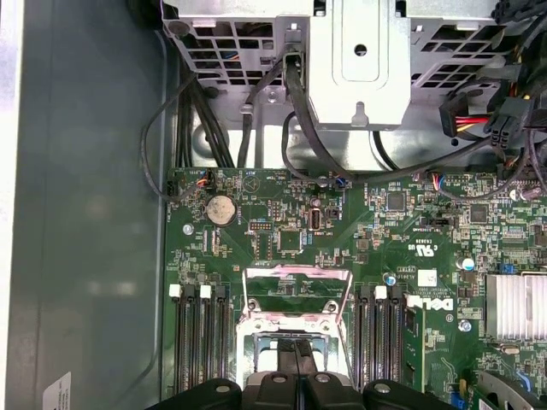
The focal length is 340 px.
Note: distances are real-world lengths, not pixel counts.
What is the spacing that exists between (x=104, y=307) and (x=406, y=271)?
0.622 feet

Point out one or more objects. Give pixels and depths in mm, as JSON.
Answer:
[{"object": "cpu cover", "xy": [295, 272], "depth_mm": 237}, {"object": "metal drive cage", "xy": [359, 60], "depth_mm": 160}]

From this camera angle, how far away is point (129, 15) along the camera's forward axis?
0.604 ft

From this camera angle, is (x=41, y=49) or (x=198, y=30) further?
(x=198, y=30)

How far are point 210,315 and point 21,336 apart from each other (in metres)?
0.133

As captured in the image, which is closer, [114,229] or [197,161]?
[114,229]

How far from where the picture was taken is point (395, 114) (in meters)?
0.158

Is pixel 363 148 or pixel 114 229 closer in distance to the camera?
pixel 114 229

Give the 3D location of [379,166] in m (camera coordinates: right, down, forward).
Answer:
(0.078, -0.031, 0.251)

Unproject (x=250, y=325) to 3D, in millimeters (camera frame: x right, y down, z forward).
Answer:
(-16, 80, 233)

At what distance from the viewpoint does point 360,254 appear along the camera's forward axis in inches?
9.33

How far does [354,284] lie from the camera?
0.236 meters

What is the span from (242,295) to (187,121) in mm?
137

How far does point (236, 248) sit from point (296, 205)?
0.170 ft

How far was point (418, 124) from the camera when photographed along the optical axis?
0.253 m

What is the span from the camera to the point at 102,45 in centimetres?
15.8

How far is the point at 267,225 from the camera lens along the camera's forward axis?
23.9cm

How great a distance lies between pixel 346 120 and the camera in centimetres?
15.9
